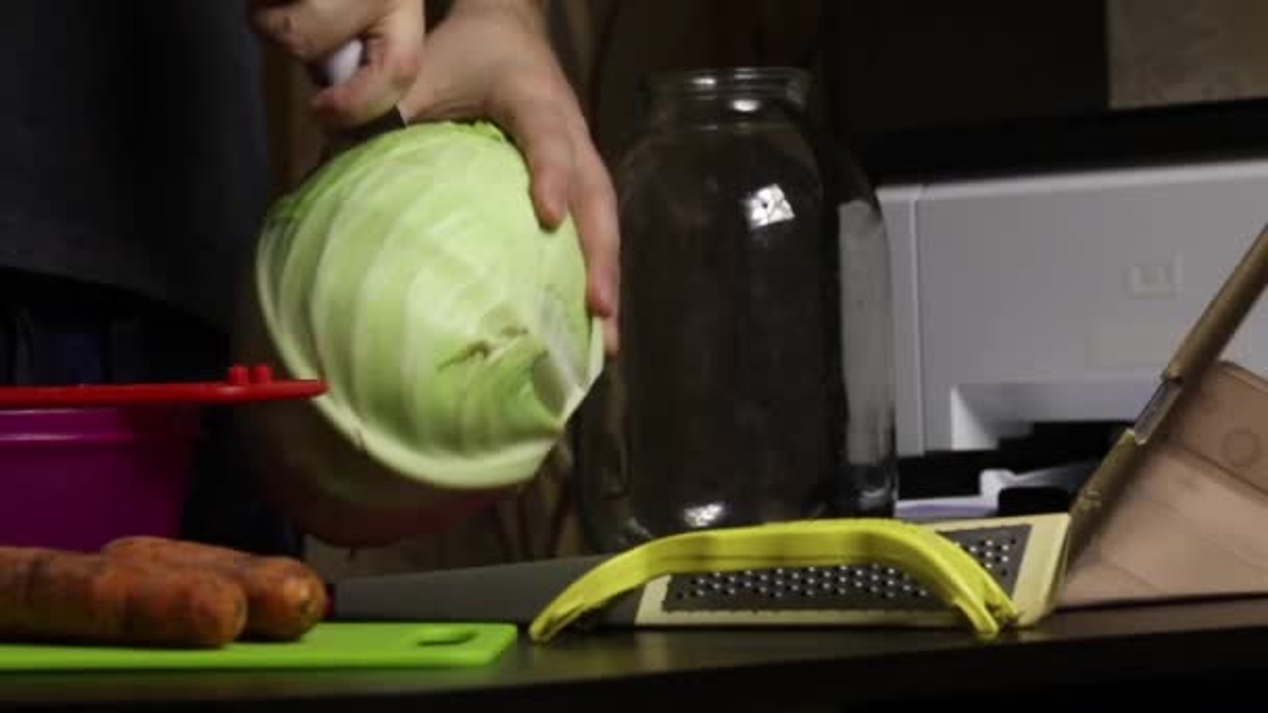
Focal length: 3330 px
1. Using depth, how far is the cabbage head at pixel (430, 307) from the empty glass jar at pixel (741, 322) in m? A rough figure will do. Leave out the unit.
0.6
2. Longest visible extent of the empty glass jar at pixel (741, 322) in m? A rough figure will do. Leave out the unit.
0.3
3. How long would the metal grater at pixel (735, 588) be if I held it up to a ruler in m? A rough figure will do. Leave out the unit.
0.3
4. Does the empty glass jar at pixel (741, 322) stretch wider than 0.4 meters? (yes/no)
no
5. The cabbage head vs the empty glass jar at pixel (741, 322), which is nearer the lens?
cabbage head
